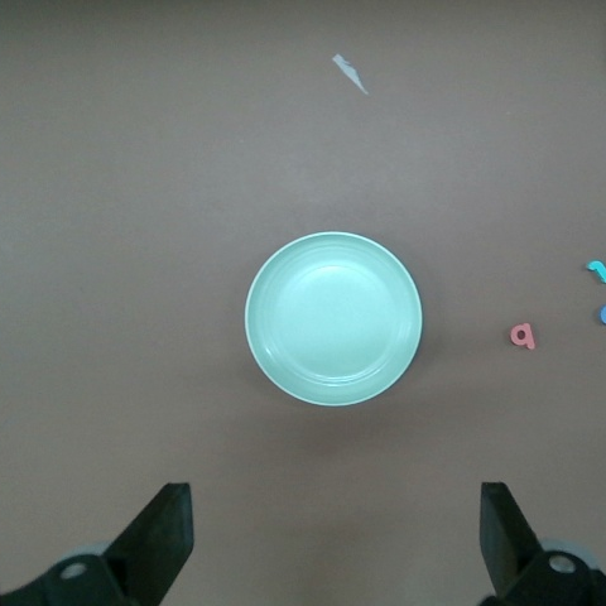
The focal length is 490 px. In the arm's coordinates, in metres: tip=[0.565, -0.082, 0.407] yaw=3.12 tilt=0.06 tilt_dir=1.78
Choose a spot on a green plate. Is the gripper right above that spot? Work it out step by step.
Green plate: at (332, 314)
Spot straight below the gripper: (355, 310)
Error right in the picture ≈ -0.027 m
Error up in the picture ≈ -0.005 m
Picture right, in the arm's axes = (cos(yaw), sin(yaw)) = (cos(3.12), sin(3.12)) = (-1.000, 0.022)
Picture up, in the arm's axes = (-sin(yaw), cos(yaw)) = (-0.022, -1.000)
Move = error right × picture right + error up × picture up = -0.027 × (-1.000, 0.022) + (-0.005) × (-0.022, -1.000) = (0.027, 0.004) m
Goal = tip + move = (0.565, -0.082) + (0.027, 0.004) = (0.592, -0.078) m
Distance to move = √(0.027² + 0.004²) = 0.027 m
Lined up (within 0.02 m)? 0.027 ≥ 0.02, so no
